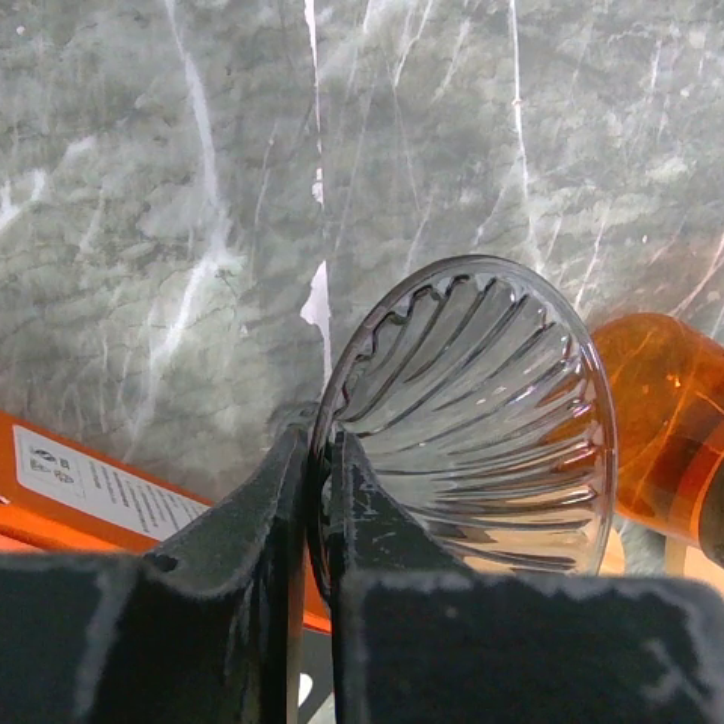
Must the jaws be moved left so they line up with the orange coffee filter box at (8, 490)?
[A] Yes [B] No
[A]
